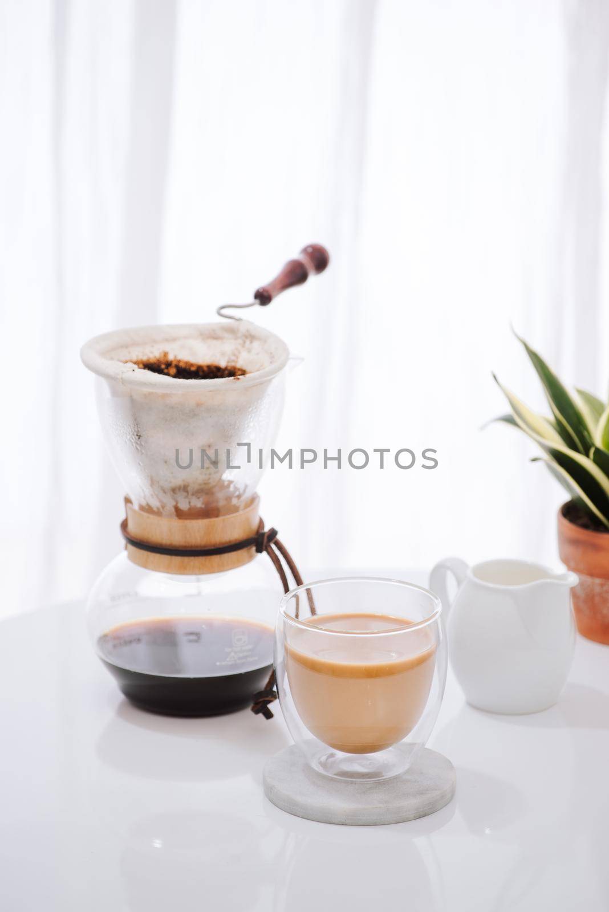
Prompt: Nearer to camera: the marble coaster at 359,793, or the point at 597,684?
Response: the marble coaster at 359,793

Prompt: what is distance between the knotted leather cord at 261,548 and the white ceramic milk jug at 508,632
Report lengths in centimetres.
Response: 14.0 cm

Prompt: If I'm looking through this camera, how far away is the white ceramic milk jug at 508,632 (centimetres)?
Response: 80.9 cm

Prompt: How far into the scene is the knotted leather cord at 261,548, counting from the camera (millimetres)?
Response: 830 mm

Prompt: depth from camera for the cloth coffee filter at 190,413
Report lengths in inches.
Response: 30.7 in

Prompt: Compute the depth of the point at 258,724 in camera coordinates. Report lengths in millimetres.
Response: 818 mm

